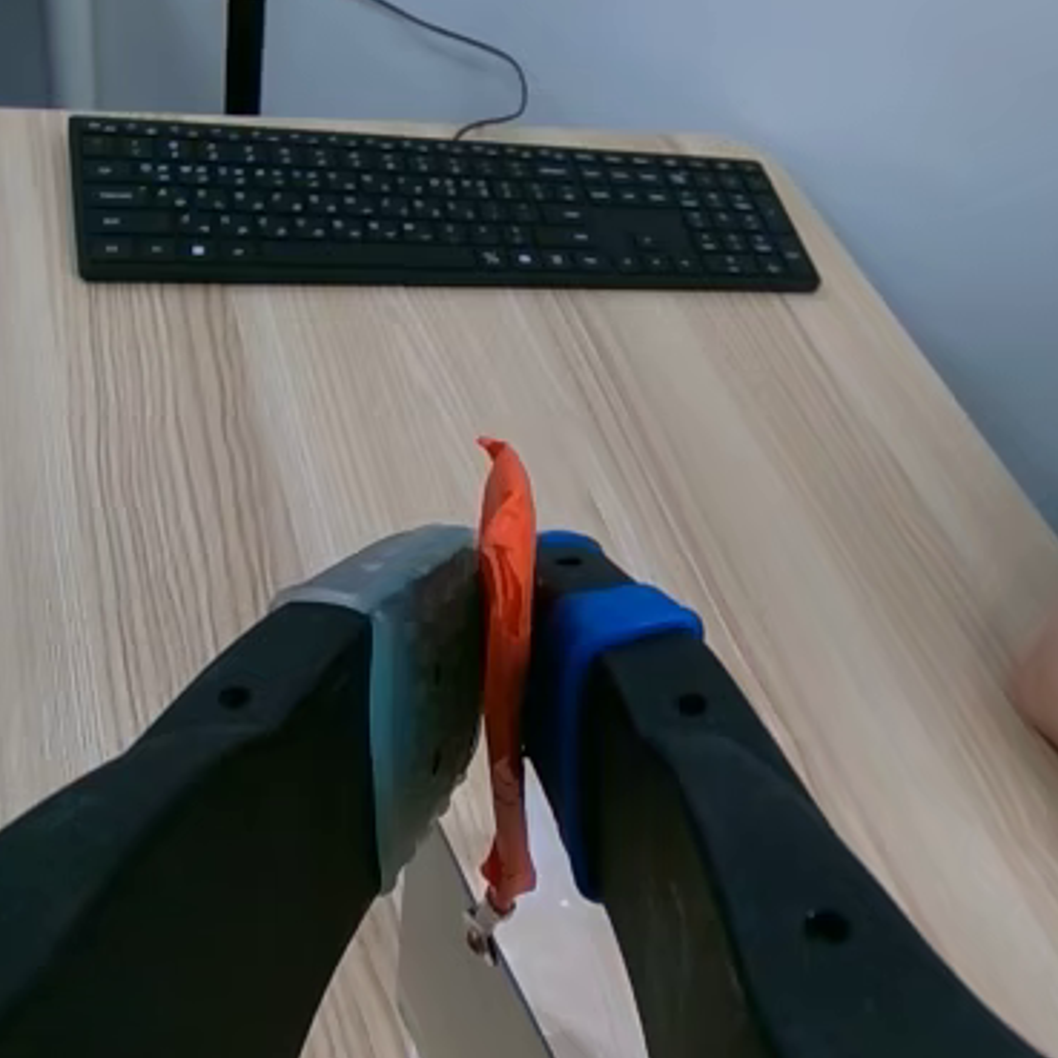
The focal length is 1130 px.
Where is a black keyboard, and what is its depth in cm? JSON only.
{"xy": [176, 202], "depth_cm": 56.3}
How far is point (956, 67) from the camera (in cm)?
71.5
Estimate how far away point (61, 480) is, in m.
0.461
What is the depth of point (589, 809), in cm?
10.7
